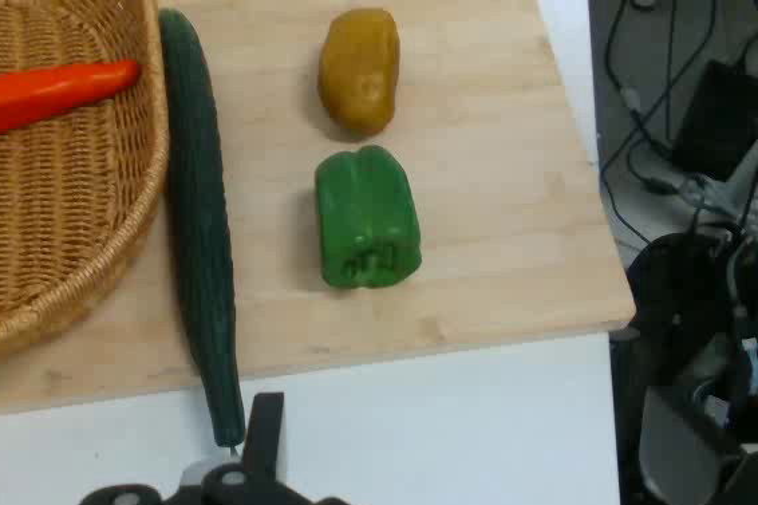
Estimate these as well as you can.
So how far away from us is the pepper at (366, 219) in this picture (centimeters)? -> About 47.1 cm from the camera.
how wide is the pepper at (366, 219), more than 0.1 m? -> no
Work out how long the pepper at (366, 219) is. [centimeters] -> About 8.7 cm, I think.
